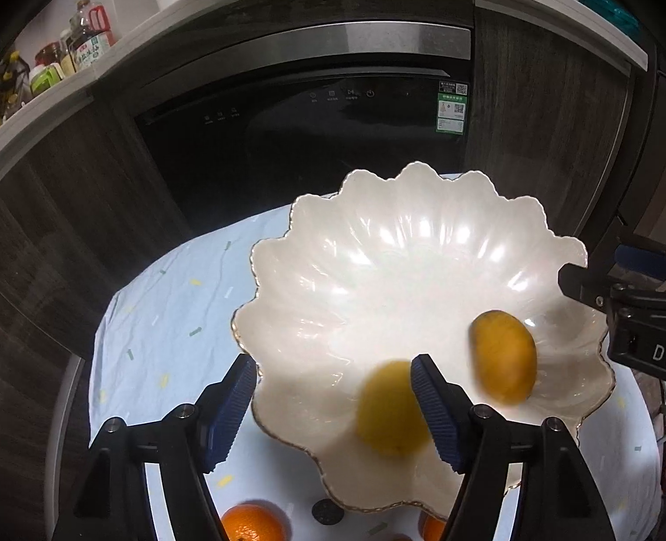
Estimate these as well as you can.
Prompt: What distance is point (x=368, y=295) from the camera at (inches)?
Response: ~9.2 in

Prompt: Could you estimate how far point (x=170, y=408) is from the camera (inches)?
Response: ~7.3 in

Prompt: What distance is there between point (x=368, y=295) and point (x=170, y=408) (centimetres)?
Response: ~20.8 cm

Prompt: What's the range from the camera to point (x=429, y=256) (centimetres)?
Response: ~24.8 cm

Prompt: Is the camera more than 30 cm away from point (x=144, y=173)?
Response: Yes

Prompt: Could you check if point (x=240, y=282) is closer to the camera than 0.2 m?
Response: No

